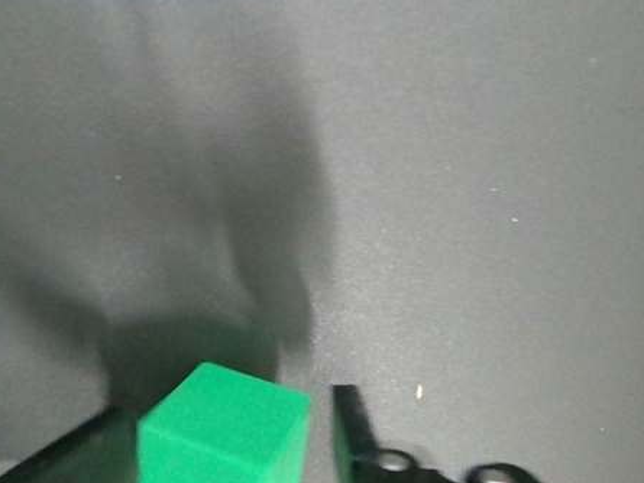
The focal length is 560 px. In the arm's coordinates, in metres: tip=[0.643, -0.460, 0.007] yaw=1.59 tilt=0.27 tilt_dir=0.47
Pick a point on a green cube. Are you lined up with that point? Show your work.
Green cube: pixel (223, 443)
Going straight down, the gripper lands at: (232, 437)
Offset right in the picture ~ -0.003 m
Offset up in the picture ~ 0.022 m
Picture right, in the arm's axes = (cos(yaw), sin(yaw)) = (cos(1.59), sin(1.59)) = (-0.019, 1.000)
Picture up, in the arm's axes = (-sin(yaw), cos(yaw)) = (-1.000, -0.019)
Move = offset right * picture right + offset up * picture up = -0.003 * (-0.019, 1.000) + 0.022 * (-1.000, -0.019) = (-0.022, -0.003) m
Goal = tip + move = (0.643, -0.460) + (-0.022, -0.003) = (0.621, -0.463) m
Length of the move = sqrt((-0.022)**2 + (-0.003)**2) = 0.022 m
Lined up (within 0.02 m)? 0.022 >= 0.02, so no
